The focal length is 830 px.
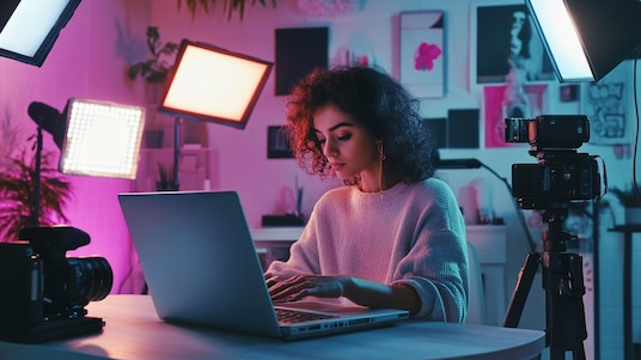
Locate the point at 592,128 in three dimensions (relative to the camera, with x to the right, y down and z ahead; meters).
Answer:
(1.50, -0.28, 4.58)

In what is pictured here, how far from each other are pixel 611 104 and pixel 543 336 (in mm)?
3471

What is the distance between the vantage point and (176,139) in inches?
135

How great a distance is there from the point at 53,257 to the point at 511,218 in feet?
11.8

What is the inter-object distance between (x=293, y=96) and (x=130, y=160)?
4.82 feet

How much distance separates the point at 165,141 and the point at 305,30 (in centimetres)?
107

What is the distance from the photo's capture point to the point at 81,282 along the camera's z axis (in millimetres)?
1429

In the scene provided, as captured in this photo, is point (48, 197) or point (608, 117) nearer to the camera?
point (48, 197)

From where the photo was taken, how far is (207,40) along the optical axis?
201 inches

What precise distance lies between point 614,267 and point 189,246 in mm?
3705

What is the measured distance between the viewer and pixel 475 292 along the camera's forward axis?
222 centimetres

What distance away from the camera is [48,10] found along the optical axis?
216 centimetres

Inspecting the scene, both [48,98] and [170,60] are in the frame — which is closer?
[48,98]

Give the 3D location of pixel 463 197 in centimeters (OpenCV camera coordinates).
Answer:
(81, 10, 469)

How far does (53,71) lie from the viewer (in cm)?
403

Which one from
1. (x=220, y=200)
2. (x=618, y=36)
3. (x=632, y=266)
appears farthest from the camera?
(x=632, y=266)

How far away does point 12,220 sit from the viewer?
343 cm

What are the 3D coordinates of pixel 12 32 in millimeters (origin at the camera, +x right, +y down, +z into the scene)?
(-762, -364, 2056)

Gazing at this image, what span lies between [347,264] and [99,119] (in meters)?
1.64

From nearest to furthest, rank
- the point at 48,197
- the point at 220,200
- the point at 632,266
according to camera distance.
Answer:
1. the point at 220,200
2. the point at 48,197
3. the point at 632,266

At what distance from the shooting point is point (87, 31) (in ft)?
14.4

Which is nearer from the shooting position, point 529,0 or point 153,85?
point 529,0

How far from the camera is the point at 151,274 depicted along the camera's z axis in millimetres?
1512
